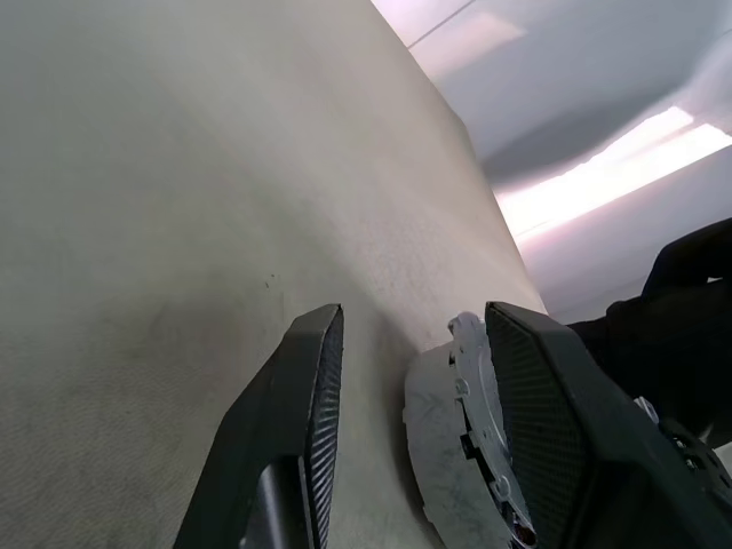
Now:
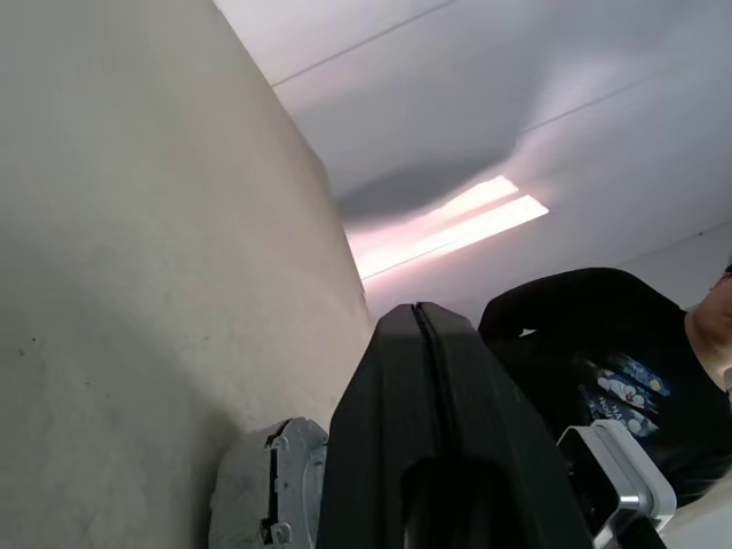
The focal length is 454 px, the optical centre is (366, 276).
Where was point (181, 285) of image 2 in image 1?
[366, 236]
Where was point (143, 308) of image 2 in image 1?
[342, 255]
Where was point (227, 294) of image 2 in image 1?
[403, 246]
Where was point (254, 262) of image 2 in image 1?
[420, 217]
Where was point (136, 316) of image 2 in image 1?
[338, 261]
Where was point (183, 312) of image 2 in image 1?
[372, 260]
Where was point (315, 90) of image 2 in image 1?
[453, 47]
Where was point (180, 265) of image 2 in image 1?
[363, 219]
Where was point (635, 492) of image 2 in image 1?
out of view
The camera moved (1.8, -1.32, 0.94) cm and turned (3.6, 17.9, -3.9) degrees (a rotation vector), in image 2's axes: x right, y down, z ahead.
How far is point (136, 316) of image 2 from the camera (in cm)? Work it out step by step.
Match in image 1: (338, 261)
Lens distortion: small
Corrected for the turn = (338, 261) rotated by (-3.6, -17.9, 3.9) degrees = (188, 283)
Shift in x = 188 - 136 = 52 px
Pixels from centre = 188 - 366 = -178 px
Depth = (focal length * move right - pixels from centre * move ahead) / shift = (454 * 1.8 - (-178) * 0.94) / 52 = (817.2 - (-167.32)) / 52 = 984.52 / 52 = 18.9 cm
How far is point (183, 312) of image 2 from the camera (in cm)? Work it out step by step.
Match in image 1: (372, 260)
Lens distortion: small
Corrected for the turn = (372, 260) rotated by (-3.6, -17.9, 3.9) degrees = (226, 284)
Shift in x = 226 - 183 = 43 px
Pixels from centre = 226 - 366 = -140 px
Depth = (focal length * move right - pixels from centre * move ahead) / shift = (454 * 1.8 - (-140) * 0.94) / 43 = (817.2 - (-131.6)) / 43 = 948.8 / 43 = 22.1 cm
